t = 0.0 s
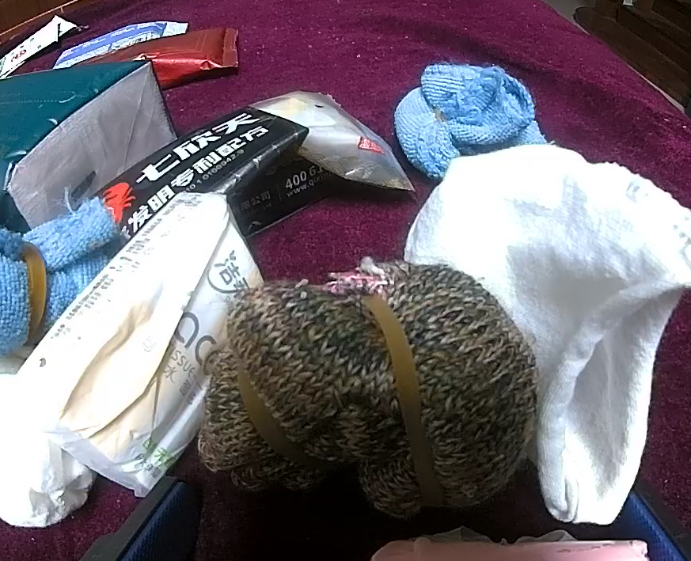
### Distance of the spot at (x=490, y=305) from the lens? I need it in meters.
0.088 meters

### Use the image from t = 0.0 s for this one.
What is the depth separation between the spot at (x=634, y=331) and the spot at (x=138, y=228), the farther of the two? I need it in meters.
0.069 meters

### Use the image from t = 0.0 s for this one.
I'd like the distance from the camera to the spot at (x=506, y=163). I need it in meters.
0.099 meters

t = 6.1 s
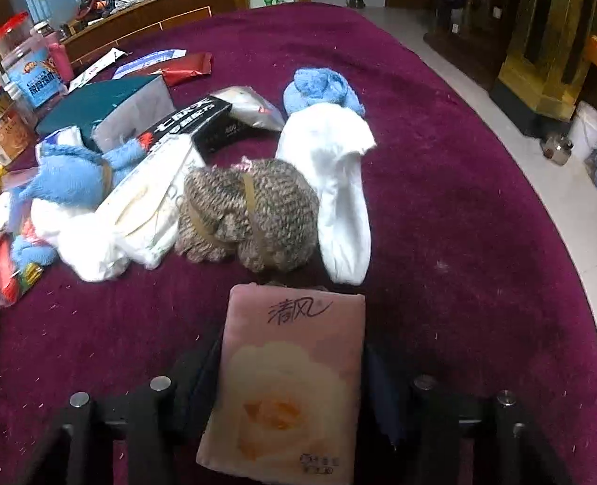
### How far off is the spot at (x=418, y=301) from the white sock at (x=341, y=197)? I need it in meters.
0.065 meters

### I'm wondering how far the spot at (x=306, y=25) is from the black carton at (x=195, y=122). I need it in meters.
0.366 meters

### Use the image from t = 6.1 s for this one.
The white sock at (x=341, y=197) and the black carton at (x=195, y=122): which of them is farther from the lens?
the black carton

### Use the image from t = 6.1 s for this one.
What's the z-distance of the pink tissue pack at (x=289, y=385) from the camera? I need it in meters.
0.092 meters

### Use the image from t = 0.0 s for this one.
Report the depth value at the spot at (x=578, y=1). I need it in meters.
2.873 meters

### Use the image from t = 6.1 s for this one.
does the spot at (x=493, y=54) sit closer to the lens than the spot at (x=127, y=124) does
no

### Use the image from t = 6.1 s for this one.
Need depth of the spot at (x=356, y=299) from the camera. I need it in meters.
0.111 meters

